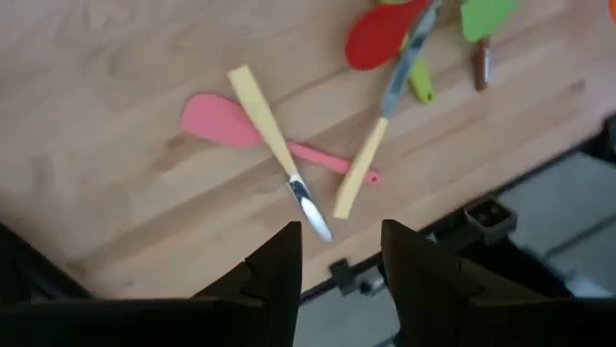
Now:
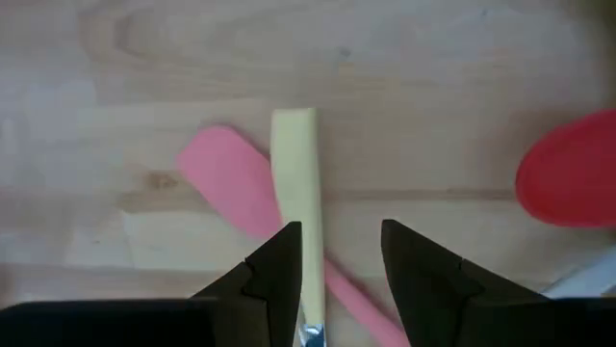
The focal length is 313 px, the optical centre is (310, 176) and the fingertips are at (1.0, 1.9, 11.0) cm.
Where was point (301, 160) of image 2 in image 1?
[252, 91]
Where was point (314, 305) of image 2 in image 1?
[290, 163]
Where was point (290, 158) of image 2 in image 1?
[246, 93]
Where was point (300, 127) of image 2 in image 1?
[244, 75]
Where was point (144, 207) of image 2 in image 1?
[171, 163]
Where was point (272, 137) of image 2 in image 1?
[235, 85]
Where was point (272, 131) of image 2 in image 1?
[233, 83]
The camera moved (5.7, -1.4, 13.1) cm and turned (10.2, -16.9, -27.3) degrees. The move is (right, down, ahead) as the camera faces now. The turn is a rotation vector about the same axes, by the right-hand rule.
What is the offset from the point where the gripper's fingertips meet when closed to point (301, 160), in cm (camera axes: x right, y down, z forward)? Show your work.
In image 1: (252, 91)
Lens distortion: small
With the camera's turn undone = (252, 91) rotated by (-10.2, 16.9, 27.3) degrees = (374, 152)
Disparity in x = 374 - 301 = 73 px
Pixels from centre = 374 - 310 = 64 px
Depth = (focal length * move right - pixels from centre * move ahead) / disparity = (313 * 5.7 - 64 * 13.1) / 73 = (1784.1 - 838.4) / 73 = 945.7 / 73 = 13.0 cm
Right of the camera = (x - centre x) * depth / focal length = (301 - 310) * 13.0 / 313 = -0.4 cm
Down from the camera = (y - centre y) * depth / focal length = (160 - 176) * 13.0 / 313 = -0.7 cm
From the fingertips = (right, down, depth) - fingertips = (-0.4, -0.7, 13.0) - (1.0, 1.9, 11.0) = (-1.4, -2.6, 2.0) cm
Between the fingers? no
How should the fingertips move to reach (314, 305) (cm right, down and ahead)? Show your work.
In image 1: (290, 163)
Lens distortion: small
With the camera's turn undone = (290, 163) rotated by (-10.2, 16.9, 27.3) degrees = (376, 232)
Disparity in y = 232 - 305 = -73 px
Pixels from centre = 232 - 176 = 56 px
Depth = (focal length * move down - pixels from centre * move ahead) / disparity = (313 * (-1.4) - 56 * 13.1) / (-73) = (-438.2 - 733.6) / (-73) = -1171.8 / (-73) = 16.1 cm
Right of the camera = (x - centre x) * depth / focal length = (314 - 310) * 16.1 / 313 = 0.2 cm
Down from the camera = (y - centre y) * depth / focal length = (305 - 176) * 16.1 / 313 = 6.6 cm
From the fingertips = (right, down, depth) - fingertips = (0.2, 6.6, 16.1) - (1.0, 1.9, 11.0) = (-0.8, 4.7, 5.1) cm
Between the fingers? no
